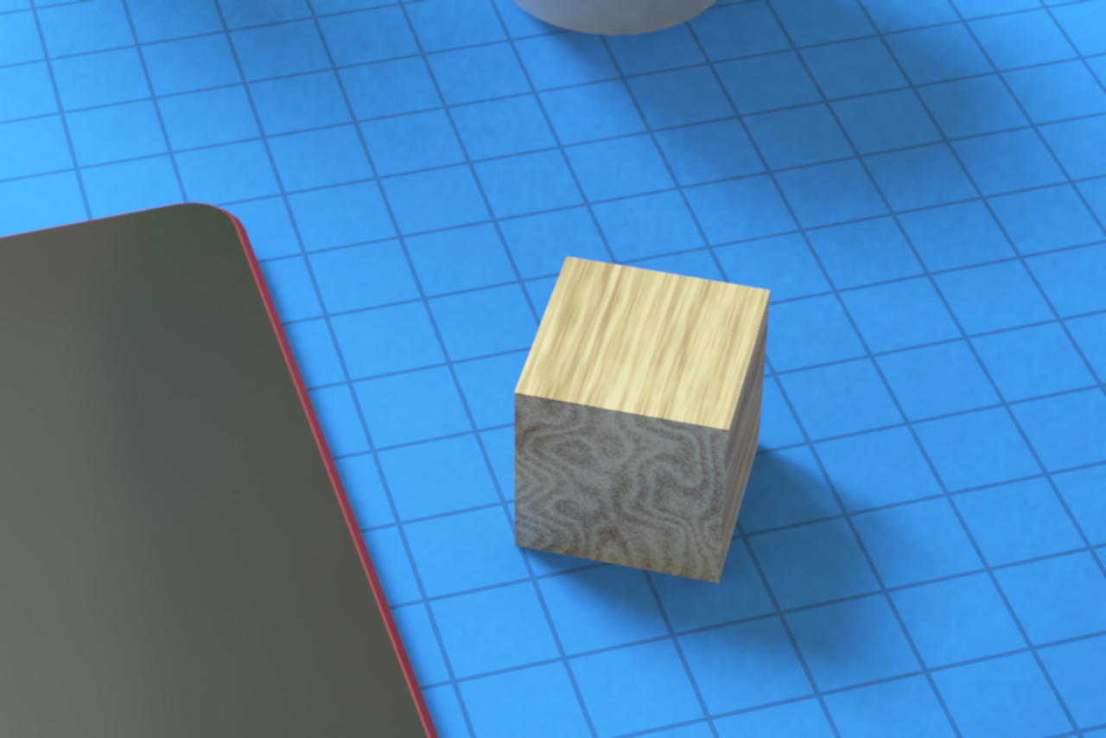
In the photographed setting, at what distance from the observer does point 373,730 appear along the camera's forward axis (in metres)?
0.446

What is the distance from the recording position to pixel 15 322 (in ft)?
1.689

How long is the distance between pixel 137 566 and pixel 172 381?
0.044 meters

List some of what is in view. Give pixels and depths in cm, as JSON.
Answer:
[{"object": "cube", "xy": [639, 417], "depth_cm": 46.0}]

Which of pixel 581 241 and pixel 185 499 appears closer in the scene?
pixel 185 499

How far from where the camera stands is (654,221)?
0.550 metres

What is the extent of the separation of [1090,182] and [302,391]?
0.534ft

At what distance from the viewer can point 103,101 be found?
0.577 metres

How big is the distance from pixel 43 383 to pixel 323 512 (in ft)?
0.194

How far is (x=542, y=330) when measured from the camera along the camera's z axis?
47.4 centimetres

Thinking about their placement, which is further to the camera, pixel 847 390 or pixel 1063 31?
pixel 1063 31

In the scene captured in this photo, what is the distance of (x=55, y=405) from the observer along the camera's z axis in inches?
19.64

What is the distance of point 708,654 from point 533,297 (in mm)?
92

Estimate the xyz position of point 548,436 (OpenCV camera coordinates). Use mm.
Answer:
(-1, 11, 468)

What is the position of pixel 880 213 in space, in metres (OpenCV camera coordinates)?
(0.062, -0.030, 0.553)

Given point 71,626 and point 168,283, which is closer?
point 71,626

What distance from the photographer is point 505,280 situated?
537 millimetres

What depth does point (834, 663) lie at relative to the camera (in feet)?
1.534
